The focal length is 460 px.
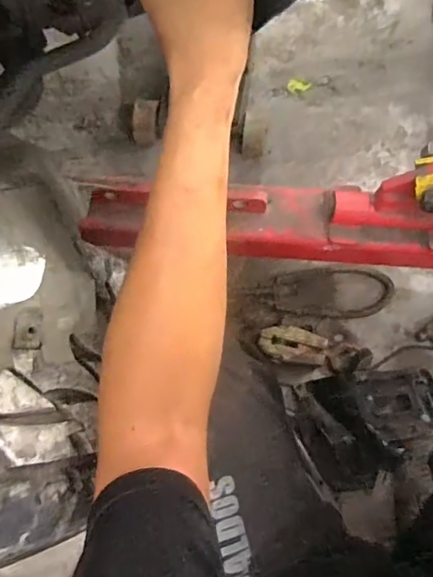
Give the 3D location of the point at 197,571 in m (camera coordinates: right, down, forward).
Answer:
(-0.010, 0.153, 0.257)

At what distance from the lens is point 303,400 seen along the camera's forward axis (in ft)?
2.677

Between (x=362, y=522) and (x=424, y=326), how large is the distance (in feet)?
1.151

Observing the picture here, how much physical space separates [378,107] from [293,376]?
60.2 cm

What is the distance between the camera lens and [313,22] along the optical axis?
1023 mm

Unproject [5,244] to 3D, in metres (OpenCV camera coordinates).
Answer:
(-0.131, -0.028, 0.286)

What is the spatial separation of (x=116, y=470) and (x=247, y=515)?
0.300m

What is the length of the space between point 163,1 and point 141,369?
0.221 metres

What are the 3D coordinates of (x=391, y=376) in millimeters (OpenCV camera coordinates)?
(308, 155, 811)

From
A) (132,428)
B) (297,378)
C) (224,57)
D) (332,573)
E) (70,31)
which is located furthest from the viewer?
(297,378)

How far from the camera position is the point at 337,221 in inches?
26.35

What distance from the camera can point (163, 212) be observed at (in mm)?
288

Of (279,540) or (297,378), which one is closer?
(279,540)

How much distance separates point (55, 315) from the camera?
0.314 metres

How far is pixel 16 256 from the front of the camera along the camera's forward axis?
0.940 feet

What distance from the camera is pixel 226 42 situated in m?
0.247

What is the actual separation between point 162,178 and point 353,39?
3.063 ft

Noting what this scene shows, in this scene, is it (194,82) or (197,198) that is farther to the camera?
(197,198)

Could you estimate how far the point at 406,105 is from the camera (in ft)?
3.149

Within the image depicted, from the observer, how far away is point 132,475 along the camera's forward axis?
0.299 m

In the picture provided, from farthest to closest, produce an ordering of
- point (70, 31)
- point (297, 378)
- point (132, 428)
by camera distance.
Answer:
1. point (297, 378)
2. point (70, 31)
3. point (132, 428)

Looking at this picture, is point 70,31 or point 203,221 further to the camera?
point 70,31

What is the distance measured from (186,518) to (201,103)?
242 millimetres
